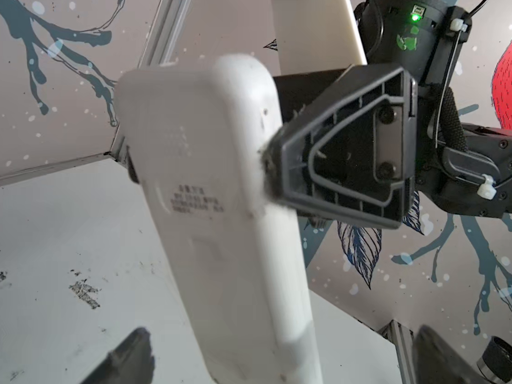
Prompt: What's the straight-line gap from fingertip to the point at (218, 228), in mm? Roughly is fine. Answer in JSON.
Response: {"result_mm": 37}

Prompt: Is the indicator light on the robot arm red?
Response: No, it's green.

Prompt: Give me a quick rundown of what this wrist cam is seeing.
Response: A dark gripper on another robot arm is holding a white, rounded plastic object with small printed text on it. Behind it are a white surface with some dark scuffs and a pale wall patterned with blue branch shapes and leaves. Blurry dark fingertips show at the bottom edge.

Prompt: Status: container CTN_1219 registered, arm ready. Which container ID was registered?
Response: CTN_1219

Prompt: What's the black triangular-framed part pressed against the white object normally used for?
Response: It's a gripper finger, used for grasping and holding objects.

